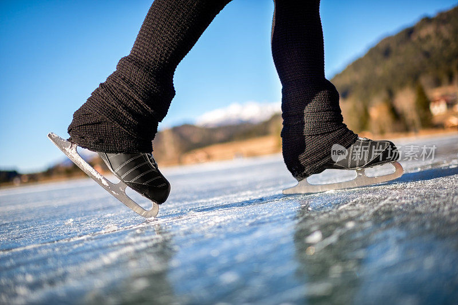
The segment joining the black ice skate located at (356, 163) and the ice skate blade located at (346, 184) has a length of 0.06 metres.
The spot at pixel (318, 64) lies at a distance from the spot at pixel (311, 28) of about 0.09 metres.
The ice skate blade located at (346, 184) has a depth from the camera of 0.94 metres.
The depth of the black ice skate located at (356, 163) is 0.92 metres.
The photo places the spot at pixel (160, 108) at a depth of 0.79 metres.
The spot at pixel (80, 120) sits 0.79 metres from the camera.
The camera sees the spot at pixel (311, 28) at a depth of 0.96 metres.
